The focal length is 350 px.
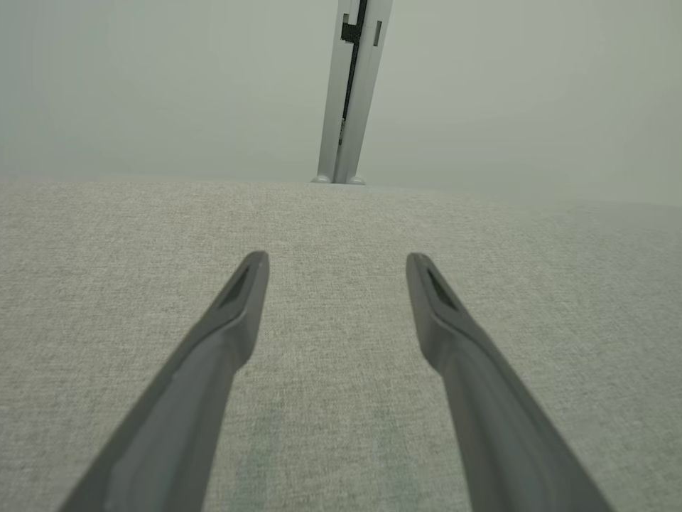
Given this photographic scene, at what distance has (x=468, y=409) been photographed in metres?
0.067

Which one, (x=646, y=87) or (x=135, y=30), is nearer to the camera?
(x=135, y=30)

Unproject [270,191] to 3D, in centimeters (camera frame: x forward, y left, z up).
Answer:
(30.7, 6.3, 5.8)

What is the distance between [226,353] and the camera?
0.074 meters

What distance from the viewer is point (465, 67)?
1.922ft

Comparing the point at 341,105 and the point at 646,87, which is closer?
the point at 341,105

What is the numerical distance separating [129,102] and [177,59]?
4.04 inches

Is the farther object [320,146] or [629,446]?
[320,146]

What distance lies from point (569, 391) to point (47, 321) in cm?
25.6

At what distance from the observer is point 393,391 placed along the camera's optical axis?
160mm

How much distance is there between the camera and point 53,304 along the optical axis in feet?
0.543

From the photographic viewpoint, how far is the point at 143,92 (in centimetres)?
50.6

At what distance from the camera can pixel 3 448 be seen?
0.376 ft

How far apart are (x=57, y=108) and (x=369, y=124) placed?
0.499 metres

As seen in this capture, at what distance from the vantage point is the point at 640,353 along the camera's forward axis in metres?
0.206

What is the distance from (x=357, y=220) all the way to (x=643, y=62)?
753 millimetres

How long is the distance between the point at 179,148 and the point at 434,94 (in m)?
0.450

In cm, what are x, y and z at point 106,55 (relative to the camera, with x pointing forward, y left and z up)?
(46.6, 33.7, 29.0)

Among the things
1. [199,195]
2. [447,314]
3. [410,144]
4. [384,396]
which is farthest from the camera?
[410,144]

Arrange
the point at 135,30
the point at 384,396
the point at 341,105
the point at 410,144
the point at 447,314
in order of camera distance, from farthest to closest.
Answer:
the point at 410,144 → the point at 341,105 → the point at 135,30 → the point at 384,396 → the point at 447,314

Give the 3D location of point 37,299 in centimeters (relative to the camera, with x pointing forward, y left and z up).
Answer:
(16.6, 15.4, -2.2)

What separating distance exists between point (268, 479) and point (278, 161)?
0.562 m

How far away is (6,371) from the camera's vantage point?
136 millimetres
